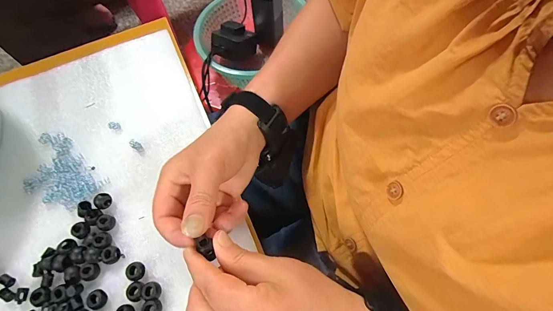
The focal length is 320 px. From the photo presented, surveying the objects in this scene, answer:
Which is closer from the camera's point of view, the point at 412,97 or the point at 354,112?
the point at 412,97

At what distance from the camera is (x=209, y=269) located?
22.8 centimetres

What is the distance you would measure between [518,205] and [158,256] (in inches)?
12.03

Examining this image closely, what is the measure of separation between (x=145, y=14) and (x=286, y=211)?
76.9cm

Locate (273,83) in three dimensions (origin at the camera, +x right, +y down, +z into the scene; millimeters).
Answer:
(-4, -75, 334)

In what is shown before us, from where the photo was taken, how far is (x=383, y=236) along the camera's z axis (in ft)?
0.78

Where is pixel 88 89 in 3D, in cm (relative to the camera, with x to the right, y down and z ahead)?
(-25.4, -8.9, 43.3)

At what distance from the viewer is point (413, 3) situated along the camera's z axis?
0.656 ft

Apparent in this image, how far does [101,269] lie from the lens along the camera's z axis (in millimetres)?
325

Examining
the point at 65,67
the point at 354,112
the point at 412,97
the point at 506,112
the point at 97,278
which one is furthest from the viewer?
the point at 65,67

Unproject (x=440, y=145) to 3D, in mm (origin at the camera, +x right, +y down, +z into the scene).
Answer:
(104, -6, 203)

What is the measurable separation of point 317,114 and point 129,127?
23.2 cm

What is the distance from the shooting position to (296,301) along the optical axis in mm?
211

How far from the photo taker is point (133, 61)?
0.46 metres

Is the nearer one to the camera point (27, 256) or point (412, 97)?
point (412, 97)

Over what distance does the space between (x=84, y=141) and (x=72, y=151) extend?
1.8cm

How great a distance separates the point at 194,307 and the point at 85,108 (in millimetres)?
322

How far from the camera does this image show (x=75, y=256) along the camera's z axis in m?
0.32

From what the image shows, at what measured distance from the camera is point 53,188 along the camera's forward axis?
364 millimetres

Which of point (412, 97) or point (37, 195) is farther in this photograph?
point (37, 195)

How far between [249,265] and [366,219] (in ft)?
0.32

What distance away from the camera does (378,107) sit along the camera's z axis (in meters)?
0.22

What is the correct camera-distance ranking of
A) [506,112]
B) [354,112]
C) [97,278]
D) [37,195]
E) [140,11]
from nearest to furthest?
1. [506,112]
2. [354,112]
3. [97,278]
4. [37,195]
5. [140,11]
